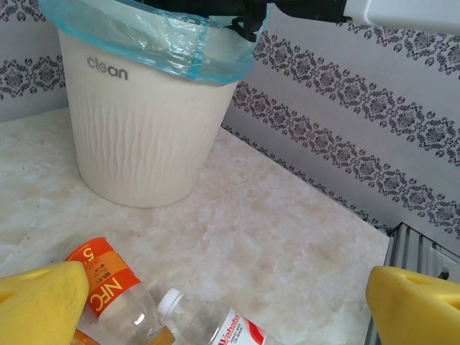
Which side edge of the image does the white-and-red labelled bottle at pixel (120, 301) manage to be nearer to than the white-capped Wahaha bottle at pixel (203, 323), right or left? left
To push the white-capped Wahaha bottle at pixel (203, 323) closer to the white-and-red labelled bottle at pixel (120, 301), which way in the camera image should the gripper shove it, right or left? left
